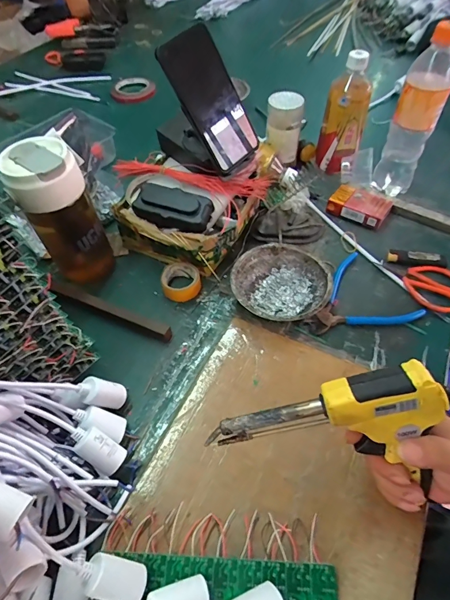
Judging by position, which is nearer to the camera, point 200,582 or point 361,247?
point 200,582

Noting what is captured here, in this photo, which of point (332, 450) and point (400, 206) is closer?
point (332, 450)

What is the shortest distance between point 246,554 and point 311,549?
0.059 metres

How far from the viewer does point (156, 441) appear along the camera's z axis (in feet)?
1.307

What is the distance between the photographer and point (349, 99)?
22.79 inches

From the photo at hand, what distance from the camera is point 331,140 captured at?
648 mm

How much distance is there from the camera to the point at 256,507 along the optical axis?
358mm

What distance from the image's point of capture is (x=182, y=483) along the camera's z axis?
0.369 metres

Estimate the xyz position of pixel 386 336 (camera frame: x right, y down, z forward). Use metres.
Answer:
(0.205, 0.046, 0.468)

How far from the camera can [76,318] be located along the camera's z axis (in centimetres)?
49.2

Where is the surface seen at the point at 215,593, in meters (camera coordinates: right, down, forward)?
(-0.008, 0.243, 0.306)

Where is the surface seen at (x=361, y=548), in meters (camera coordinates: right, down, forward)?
(0.124, 0.225, 0.335)

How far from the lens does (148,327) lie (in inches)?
18.41

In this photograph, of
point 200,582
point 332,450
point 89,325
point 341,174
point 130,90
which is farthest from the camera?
point 130,90

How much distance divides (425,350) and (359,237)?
0.665 feet

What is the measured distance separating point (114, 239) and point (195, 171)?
0.166 meters

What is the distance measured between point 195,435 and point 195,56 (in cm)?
44.2

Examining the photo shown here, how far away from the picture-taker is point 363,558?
13.00 inches

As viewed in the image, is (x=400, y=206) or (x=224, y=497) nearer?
(x=224, y=497)

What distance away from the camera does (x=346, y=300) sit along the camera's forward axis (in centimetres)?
49.7

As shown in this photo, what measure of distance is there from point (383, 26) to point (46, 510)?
139.8 centimetres

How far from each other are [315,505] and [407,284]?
31.5cm

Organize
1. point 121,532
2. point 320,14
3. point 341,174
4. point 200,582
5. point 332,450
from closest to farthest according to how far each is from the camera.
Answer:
1. point 200,582
2. point 121,532
3. point 332,450
4. point 341,174
5. point 320,14
